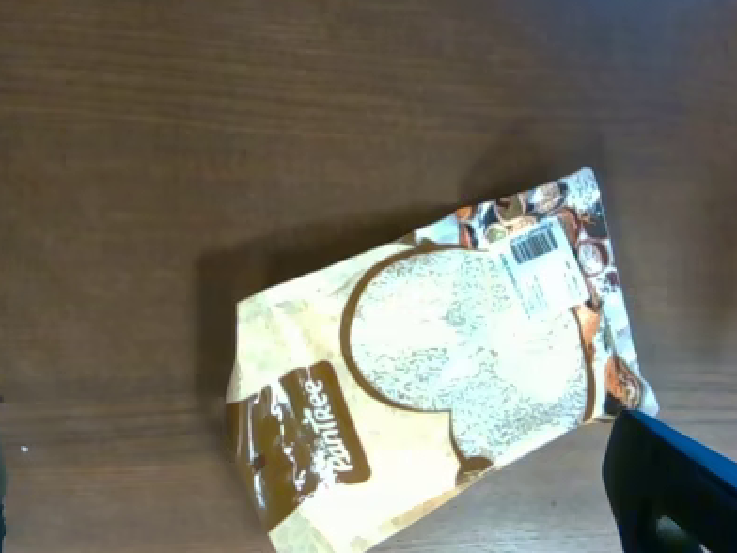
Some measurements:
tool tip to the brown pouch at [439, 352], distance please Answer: That's about 244 millimetres.
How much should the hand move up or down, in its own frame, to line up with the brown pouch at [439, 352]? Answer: Move the gripper 130 millimetres down.
